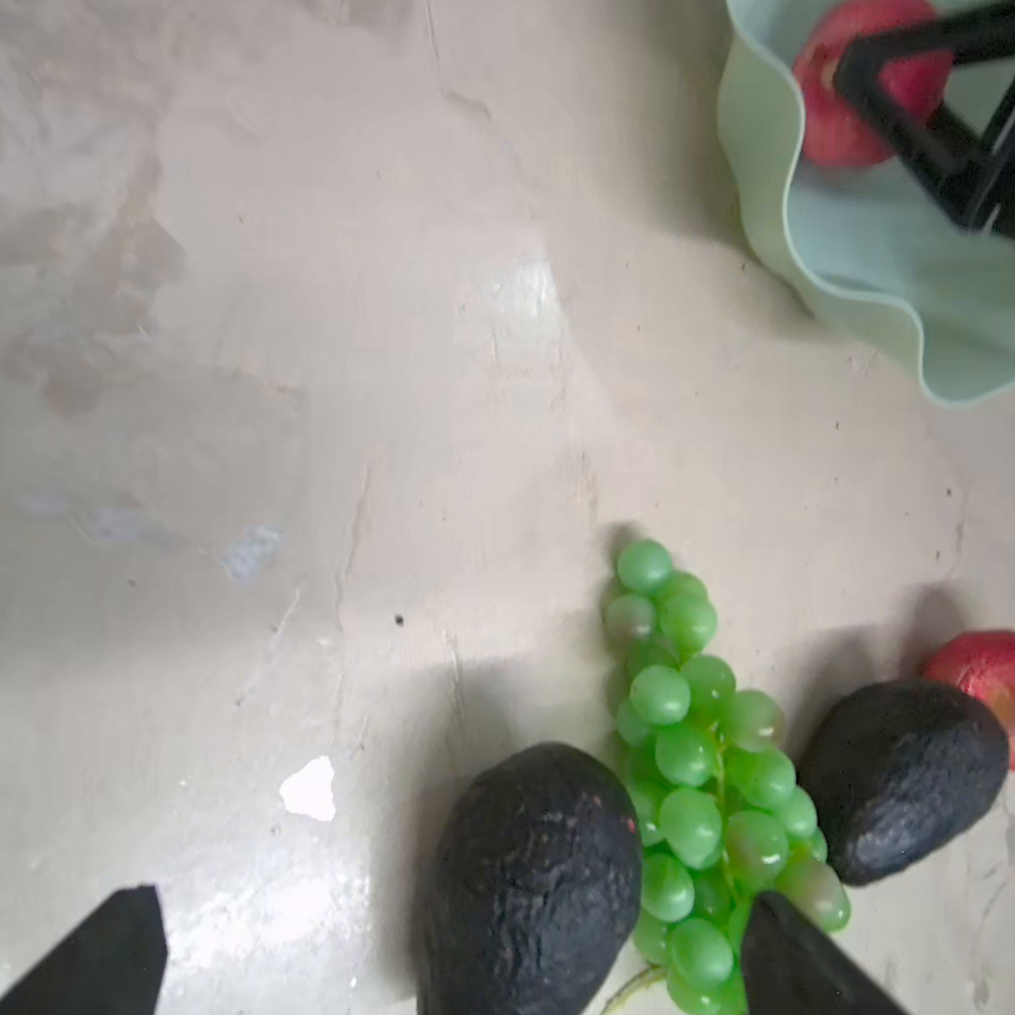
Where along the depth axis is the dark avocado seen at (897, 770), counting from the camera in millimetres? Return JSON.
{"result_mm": 250}
